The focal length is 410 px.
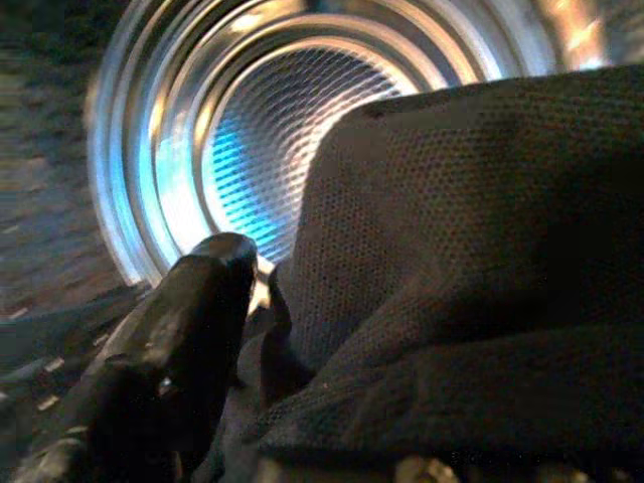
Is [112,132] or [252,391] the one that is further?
[112,132]

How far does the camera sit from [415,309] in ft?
0.194

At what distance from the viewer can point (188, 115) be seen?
53.1cm

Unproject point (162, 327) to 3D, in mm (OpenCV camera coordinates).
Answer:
(-24, 14, 62)

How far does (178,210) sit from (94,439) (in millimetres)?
529

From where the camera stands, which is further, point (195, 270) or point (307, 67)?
point (307, 67)

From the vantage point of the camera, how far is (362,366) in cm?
6.2

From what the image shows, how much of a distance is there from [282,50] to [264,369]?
1.619ft

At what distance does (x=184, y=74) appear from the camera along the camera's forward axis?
1.665 feet

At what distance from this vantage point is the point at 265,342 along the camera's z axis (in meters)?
0.079

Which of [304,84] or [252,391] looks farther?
[304,84]

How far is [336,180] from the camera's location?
0.068 meters

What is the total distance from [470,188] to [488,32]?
418 millimetres

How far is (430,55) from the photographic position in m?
0.438

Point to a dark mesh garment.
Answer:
(453, 252)

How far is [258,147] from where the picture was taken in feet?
1.770

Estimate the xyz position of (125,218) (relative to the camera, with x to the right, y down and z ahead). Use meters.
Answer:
(-0.265, -0.025, 0.542)

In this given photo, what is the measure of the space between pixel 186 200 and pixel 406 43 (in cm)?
34.4
